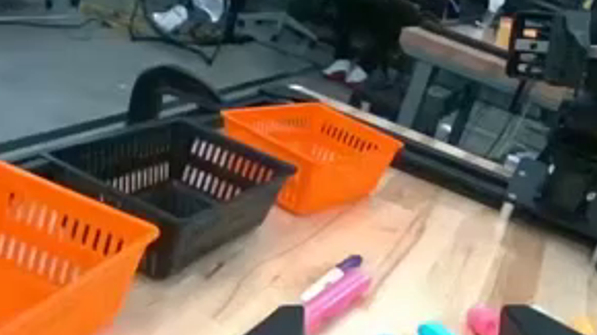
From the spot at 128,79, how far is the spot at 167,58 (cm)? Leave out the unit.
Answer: 59.6
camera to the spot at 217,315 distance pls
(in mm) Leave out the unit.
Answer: 402
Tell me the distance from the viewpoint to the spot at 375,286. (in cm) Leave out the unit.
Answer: 48.6
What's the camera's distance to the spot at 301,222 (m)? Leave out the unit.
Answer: 0.557
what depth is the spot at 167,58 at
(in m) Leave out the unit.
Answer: 4.325
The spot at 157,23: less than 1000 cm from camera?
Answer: yes
